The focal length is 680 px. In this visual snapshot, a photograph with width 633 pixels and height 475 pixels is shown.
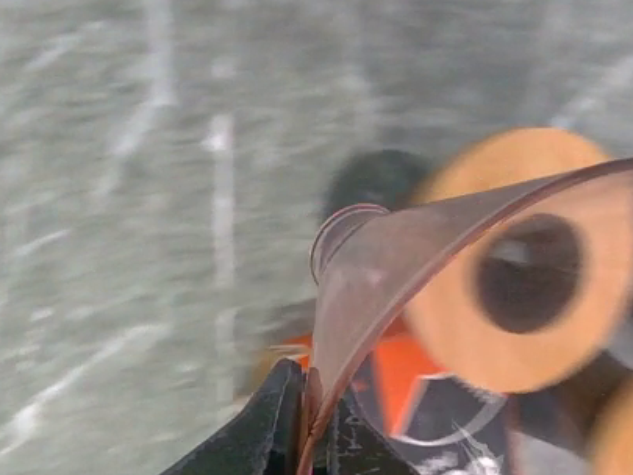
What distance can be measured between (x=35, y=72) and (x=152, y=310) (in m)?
0.138

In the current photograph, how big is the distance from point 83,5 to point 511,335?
26.6cm

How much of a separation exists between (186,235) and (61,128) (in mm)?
85

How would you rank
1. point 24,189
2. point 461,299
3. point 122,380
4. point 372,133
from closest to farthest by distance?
point 461,299, point 24,189, point 122,380, point 372,133

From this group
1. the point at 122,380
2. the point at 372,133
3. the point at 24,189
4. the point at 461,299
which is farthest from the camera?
the point at 372,133

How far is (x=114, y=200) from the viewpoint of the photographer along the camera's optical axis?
0.374m

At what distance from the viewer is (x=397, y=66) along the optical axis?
0.416 m

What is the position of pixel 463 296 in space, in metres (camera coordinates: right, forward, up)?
(0.064, 0.291, -0.026)

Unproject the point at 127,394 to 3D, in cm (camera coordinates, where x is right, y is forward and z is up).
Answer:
(-11.0, 39.2, -9.2)

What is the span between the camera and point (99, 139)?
36.6 centimetres

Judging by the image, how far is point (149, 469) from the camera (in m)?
0.404

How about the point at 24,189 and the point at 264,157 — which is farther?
the point at 264,157

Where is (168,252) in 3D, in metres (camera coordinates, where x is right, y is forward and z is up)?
(-0.084, 0.387, -0.009)

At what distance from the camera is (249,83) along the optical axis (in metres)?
0.388

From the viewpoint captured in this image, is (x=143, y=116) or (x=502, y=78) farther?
(x=502, y=78)

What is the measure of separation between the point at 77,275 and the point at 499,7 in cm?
30.2

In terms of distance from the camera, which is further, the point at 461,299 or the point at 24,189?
the point at 24,189

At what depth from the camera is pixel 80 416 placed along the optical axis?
0.385m

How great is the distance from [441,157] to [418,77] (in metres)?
0.052

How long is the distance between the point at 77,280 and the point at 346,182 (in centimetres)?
16.5

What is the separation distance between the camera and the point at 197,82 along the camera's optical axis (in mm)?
378

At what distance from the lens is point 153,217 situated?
382 millimetres

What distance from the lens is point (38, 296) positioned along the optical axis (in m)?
0.368
